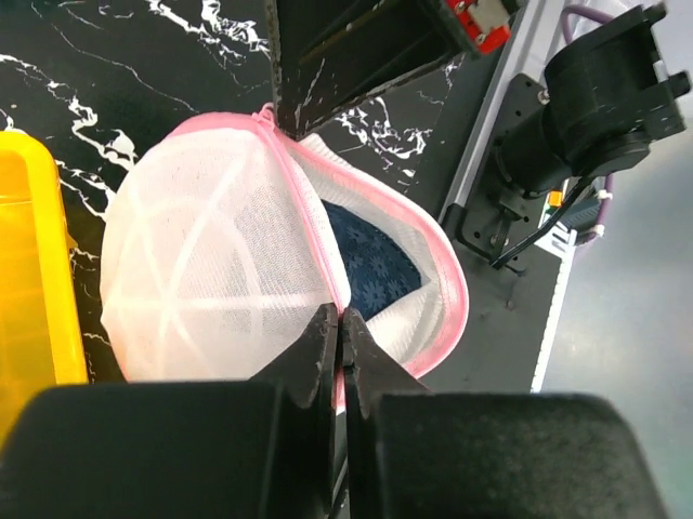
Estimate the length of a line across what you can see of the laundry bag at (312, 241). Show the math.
Actual size ≈ 15.6 cm
Edges: (103, 245), (448, 240)
Size in pixels = √((448 − 103)² + (245 − 240)²) = 345 px
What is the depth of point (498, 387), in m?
0.336
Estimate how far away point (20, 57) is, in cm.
28.2
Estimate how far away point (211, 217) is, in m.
0.166
